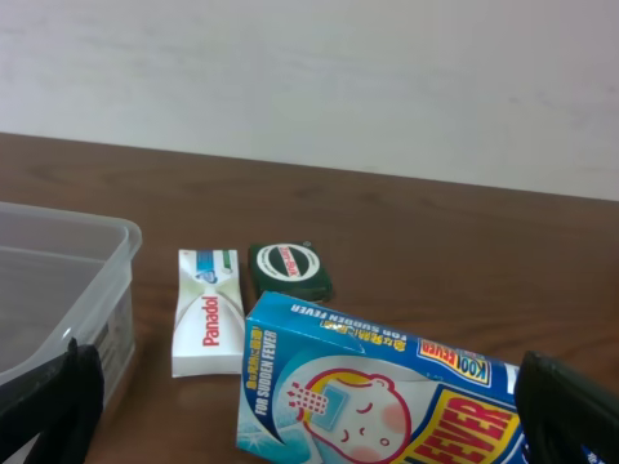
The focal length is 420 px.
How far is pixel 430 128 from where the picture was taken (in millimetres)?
583

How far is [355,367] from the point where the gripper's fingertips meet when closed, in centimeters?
10.7

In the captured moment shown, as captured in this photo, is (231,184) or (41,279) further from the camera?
(231,184)

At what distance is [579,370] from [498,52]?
39.6 cm

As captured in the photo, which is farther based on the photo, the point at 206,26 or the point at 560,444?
the point at 206,26

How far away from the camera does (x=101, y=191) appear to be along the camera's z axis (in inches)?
19.47

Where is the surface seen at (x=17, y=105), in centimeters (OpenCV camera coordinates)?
(-41.0, -17.9, 58.0)

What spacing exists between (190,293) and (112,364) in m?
0.07

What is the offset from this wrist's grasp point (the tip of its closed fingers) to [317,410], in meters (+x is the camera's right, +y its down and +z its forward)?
(0.005, 0.057, 0.120)

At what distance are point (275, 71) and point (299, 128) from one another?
82mm

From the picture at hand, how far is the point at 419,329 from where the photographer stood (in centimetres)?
34.9

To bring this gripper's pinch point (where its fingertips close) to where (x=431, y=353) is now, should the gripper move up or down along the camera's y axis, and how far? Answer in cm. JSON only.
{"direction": "down", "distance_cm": 2.1}

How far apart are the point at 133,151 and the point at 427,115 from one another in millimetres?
419

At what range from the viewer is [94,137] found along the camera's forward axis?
601 millimetres

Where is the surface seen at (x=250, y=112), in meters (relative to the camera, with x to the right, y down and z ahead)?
(-0.081, -0.165, 0.578)

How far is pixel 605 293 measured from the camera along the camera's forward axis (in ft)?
1.38

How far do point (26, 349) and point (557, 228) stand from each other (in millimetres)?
575

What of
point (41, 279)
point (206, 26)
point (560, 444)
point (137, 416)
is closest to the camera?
point (560, 444)

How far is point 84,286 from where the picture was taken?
0.950 feet

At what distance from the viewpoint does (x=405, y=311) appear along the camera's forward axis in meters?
0.37

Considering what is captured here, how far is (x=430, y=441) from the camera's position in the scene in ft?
0.66

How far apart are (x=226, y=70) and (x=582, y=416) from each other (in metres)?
0.56

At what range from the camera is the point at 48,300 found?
0.30 meters

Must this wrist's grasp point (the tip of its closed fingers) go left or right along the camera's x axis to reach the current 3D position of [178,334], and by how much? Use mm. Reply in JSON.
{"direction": "left", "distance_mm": 88}

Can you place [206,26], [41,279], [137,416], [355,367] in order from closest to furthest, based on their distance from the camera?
[355,367] < [137,416] < [41,279] < [206,26]

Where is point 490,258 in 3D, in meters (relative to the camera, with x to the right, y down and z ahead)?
(0.197, 0.029, 0.455)

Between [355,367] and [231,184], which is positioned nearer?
[355,367]
